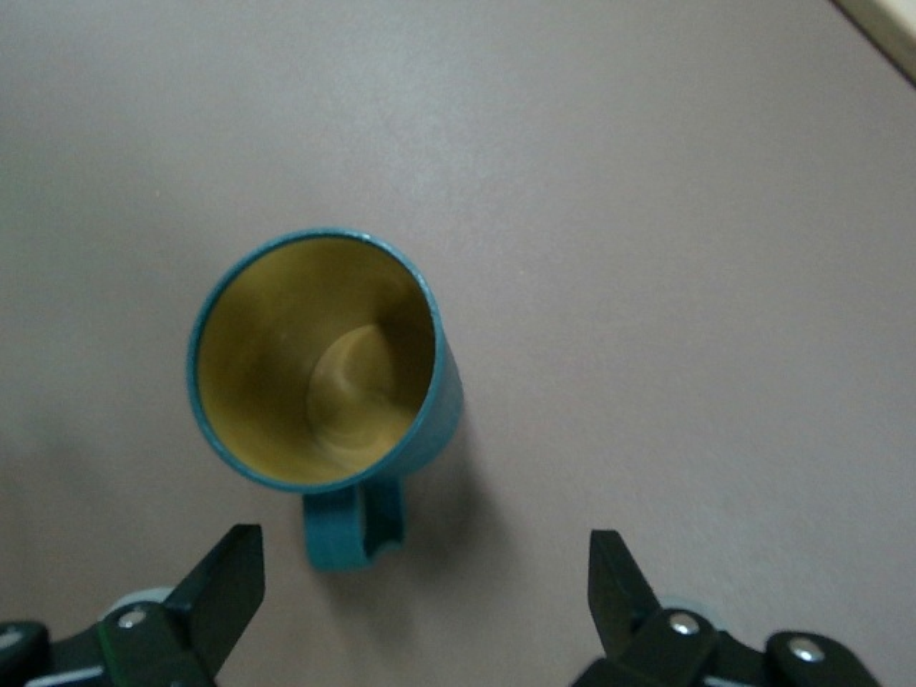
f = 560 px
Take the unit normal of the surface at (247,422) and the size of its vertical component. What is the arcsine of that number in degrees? 1
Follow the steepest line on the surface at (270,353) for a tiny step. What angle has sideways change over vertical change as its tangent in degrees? 0
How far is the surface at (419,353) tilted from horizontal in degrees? 9
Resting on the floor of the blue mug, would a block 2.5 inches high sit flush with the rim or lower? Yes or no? yes
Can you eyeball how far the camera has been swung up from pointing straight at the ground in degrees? 15
